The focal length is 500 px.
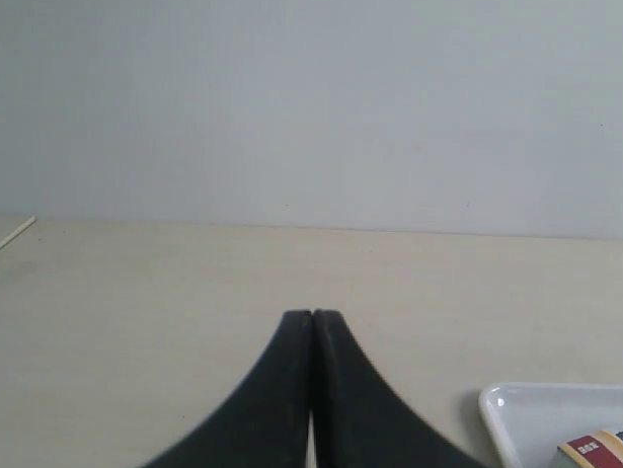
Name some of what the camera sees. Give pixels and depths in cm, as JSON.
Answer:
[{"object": "box", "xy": [603, 454], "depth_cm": 31.8}]

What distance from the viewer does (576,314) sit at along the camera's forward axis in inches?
21.12

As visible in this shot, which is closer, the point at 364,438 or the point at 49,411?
the point at 364,438

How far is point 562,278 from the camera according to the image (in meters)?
0.61

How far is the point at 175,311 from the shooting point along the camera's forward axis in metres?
0.51

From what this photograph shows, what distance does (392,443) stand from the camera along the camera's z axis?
0.221ft

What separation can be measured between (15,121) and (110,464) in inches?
18.75

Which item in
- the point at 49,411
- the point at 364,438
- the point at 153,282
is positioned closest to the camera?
the point at 364,438

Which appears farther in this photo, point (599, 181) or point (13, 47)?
point (599, 181)

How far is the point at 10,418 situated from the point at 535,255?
1.955 ft

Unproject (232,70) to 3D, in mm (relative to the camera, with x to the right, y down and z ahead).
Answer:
(-96, -199, 600)

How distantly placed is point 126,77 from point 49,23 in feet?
0.33

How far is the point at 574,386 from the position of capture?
421 mm

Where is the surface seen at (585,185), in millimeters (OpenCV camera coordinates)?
(368, -65, 674)

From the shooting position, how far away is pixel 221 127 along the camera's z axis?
0.63m

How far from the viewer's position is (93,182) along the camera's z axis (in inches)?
26.51

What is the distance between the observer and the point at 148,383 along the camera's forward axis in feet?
1.37

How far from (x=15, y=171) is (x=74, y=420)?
42.1cm
